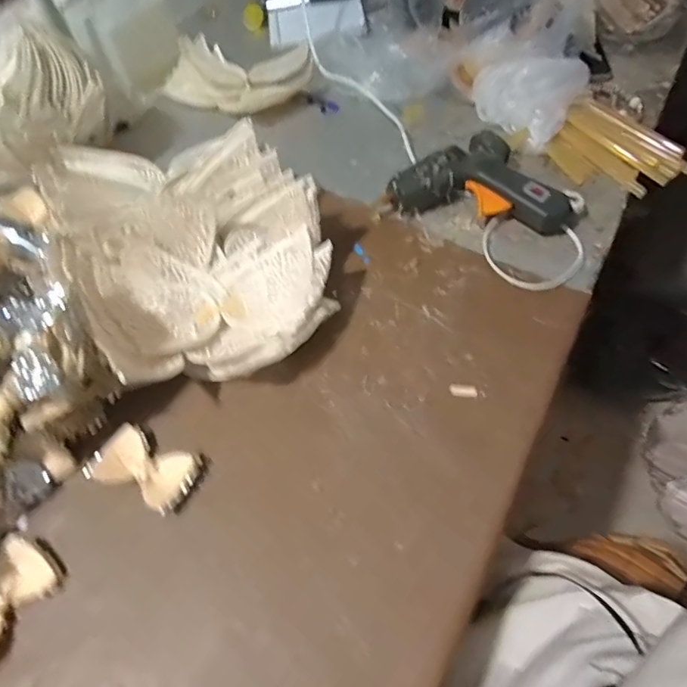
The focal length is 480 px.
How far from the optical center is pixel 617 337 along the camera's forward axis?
1.178 meters

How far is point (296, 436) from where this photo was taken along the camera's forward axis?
434mm

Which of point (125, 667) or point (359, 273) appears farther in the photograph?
point (359, 273)

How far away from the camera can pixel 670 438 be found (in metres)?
1.106

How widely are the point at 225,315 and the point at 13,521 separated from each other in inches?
9.86

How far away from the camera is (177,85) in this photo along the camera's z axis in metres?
0.704

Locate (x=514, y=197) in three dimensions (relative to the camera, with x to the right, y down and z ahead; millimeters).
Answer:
(195, -167, 546)

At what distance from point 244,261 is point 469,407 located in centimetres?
27.2

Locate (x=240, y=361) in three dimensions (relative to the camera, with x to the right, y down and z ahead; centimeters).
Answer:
(-9.8, 1.7, 45.4)

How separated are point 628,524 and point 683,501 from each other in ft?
0.527

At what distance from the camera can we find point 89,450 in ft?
1.464

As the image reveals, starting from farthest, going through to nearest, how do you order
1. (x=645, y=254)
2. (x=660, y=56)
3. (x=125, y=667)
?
(x=645, y=254) → (x=660, y=56) → (x=125, y=667)

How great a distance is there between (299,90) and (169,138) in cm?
23.7

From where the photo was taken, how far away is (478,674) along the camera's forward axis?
1.409ft

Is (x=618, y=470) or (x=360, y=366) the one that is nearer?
(x=360, y=366)

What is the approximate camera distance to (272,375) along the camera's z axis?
47.0cm

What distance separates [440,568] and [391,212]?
393 mm

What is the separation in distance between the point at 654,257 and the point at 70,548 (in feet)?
5.001

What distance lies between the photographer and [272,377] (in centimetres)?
47.0

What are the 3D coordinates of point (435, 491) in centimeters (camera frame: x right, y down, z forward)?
(7.9, 12.7, 41.1)

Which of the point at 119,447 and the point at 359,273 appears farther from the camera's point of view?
the point at 359,273

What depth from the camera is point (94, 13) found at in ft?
2.158

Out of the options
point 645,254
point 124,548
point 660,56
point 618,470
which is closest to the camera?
point 124,548
